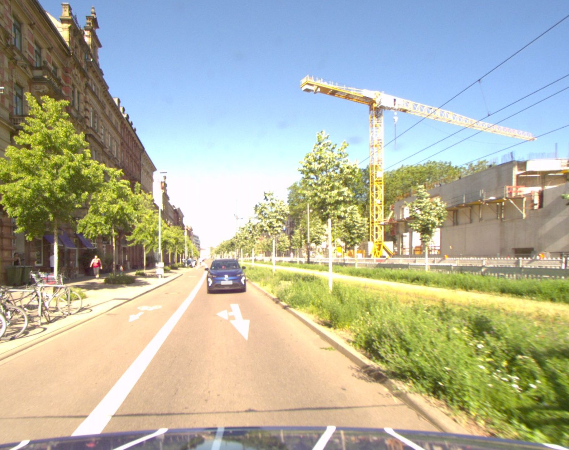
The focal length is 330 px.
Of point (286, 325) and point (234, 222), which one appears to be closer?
point (286, 325)

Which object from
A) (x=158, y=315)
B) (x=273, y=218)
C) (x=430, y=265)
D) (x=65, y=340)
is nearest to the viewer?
(x=65, y=340)

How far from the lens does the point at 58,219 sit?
11423 mm

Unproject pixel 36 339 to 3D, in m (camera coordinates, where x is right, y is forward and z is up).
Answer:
(-5.41, 5.98, -2.45)

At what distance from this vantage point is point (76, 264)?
77.0ft

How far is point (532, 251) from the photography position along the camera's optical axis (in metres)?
38.5

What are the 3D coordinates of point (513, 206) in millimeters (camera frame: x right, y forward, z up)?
(21803, 37954, 1468)

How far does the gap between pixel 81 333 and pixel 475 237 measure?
44477 millimetres

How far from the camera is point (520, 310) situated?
11.0 metres

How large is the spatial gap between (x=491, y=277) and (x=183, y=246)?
48.3 meters

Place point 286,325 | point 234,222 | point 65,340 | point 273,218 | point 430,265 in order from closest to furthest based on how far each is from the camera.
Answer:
point 65,340
point 286,325
point 273,218
point 430,265
point 234,222

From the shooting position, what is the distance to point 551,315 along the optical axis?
10.3 metres

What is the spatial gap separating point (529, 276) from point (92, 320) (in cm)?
1923

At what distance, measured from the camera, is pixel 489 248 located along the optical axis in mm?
40578

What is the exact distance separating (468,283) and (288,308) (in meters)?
11.6

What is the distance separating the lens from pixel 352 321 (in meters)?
6.53

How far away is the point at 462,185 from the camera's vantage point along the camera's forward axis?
45.8m

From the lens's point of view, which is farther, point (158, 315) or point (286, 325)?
point (158, 315)

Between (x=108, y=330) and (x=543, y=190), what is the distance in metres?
38.9

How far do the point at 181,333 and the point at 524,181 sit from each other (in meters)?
41.3

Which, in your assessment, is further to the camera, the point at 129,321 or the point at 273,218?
the point at 273,218

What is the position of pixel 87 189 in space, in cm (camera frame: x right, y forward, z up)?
(-809, 1223, 149)

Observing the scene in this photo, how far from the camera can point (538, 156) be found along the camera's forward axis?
3971 centimetres
